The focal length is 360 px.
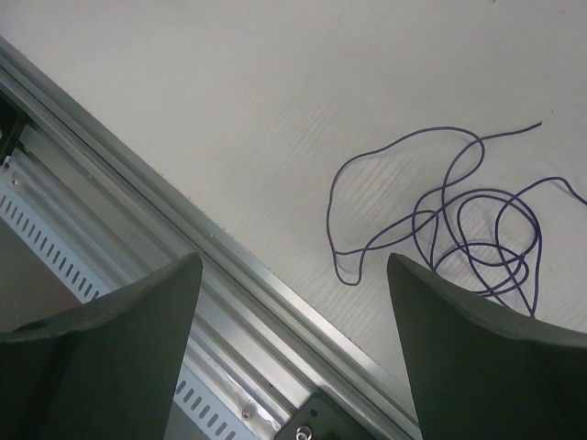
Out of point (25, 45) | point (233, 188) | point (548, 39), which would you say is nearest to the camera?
point (548, 39)

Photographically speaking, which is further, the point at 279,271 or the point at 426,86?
the point at 279,271

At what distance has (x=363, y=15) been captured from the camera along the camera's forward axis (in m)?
0.274

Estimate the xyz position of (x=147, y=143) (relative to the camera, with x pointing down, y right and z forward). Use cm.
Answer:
(-7.8, -14.1, 34.1)

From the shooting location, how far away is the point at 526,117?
0.243 m

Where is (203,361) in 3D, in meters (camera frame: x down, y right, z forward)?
(0.127, -0.085, 0.330)

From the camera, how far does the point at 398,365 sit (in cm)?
27.8

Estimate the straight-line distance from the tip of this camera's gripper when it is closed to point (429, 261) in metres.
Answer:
0.157

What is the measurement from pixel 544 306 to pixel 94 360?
0.906 feet

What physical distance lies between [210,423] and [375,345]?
0.575 ft

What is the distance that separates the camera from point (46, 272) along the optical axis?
0.390 meters

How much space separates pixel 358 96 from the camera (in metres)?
0.278

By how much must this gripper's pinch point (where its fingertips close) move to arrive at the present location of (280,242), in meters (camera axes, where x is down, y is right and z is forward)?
(-0.003, -0.011, 0.154)

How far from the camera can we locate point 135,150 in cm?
34.6

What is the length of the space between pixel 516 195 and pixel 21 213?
1.588 ft

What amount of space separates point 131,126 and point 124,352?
0.312 meters

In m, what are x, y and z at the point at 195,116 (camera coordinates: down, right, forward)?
(-0.098, -0.090, 0.323)

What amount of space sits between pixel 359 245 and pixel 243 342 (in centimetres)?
13.6

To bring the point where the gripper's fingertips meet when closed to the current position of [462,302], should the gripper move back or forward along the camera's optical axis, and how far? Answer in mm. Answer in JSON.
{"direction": "back", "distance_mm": 56}

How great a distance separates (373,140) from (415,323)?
0.614 feet

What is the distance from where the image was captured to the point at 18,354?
54 mm

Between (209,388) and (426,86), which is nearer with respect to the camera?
(426,86)

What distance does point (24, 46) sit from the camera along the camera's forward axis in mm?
387

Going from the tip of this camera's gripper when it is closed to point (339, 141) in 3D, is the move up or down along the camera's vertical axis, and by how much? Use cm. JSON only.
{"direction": "up", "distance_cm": 8.4}

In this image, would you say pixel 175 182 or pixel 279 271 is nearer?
pixel 279 271

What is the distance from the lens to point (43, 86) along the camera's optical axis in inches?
14.99

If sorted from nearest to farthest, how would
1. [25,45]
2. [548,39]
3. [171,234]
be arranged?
[548,39] → [171,234] → [25,45]
